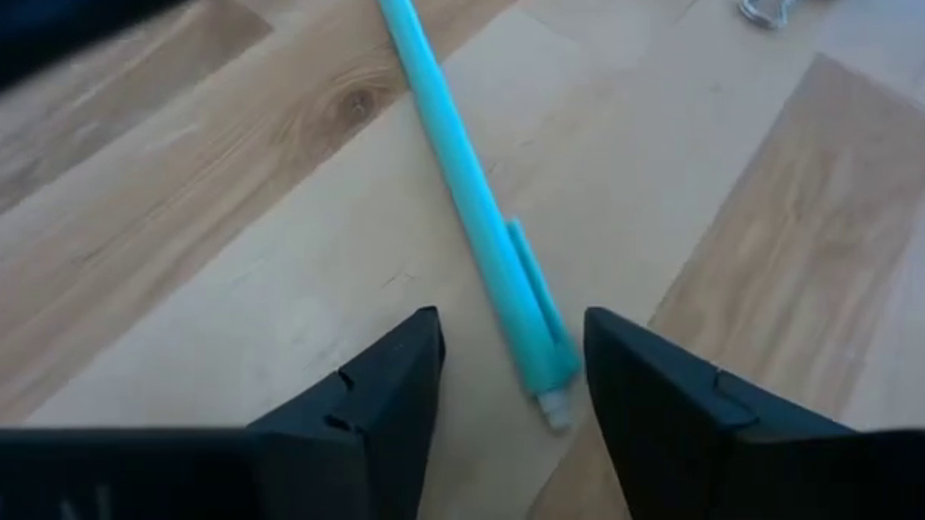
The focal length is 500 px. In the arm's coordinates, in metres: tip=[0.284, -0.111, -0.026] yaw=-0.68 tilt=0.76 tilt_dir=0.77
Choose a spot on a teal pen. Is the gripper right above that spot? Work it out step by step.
Teal pen: pixel (461, 183)
Going straight down, the gripper lands at: (513, 334)
Offset right in the image ~ -0.014 m
Offset up in the image ~ 0.026 m
Image right, in the arm's axes = (cos(yaw), sin(yaw)) = (cos(-0.68), sin(-0.68)) = (0.778, -0.629)
Image up, in the arm's axes = (-sin(yaw), cos(yaw)) = (0.629, 0.778)
Move = offset right * image right + offset up * image up = -0.014 * (0.778, -0.629) + 0.026 * (0.629, 0.778) = (0.005, 0.029) m
Target = tip + move = (0.284, -0.111) + (0.005, 0.029) = (0.289, -0.082) m
Length of the move = sqrt(0.005**2 + 0.029**2) = 0.029 m
Lined up (within 0.02 m)? 0.029 >= 0.02, so no
